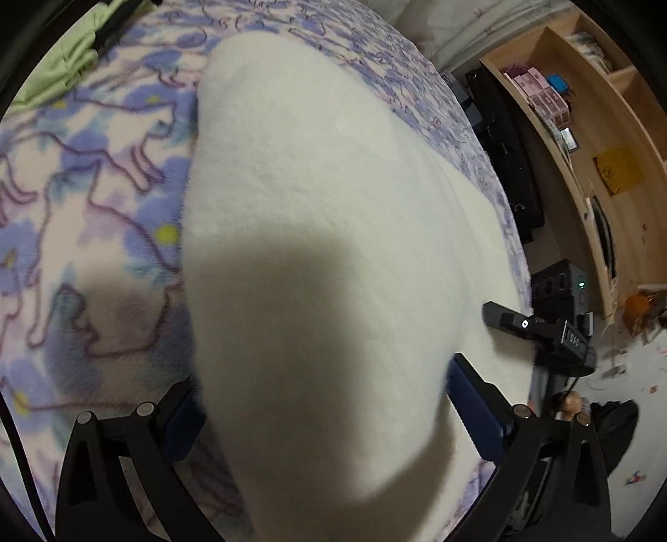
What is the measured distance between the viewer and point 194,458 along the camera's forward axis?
8.5 cm

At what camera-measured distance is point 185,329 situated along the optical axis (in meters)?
0.105

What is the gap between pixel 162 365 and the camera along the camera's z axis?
0.305 feet

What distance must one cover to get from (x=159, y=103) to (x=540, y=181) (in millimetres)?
1240

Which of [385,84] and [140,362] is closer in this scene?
[140,362]

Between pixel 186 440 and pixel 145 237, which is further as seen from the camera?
pixel 145 237

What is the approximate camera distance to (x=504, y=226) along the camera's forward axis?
0.457 m

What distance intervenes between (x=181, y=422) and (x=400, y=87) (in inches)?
20.59

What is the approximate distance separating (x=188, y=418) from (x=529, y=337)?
0.223 meters

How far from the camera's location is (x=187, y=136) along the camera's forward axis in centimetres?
12.7

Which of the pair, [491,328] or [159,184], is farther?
[491,328]

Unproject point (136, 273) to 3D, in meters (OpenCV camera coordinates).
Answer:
(-0.092, -0.004, 0.096)

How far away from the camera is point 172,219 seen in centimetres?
11.3

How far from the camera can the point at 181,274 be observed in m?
0.110

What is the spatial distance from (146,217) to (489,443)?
6.97 inches

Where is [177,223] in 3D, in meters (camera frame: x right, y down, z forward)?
(-0.081, -0.031, 0.114)

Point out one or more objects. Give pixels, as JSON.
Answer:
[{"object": "folded white garment", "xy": [334, 217]}, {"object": "bed", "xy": [96, 200]}]

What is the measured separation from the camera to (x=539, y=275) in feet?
0.785
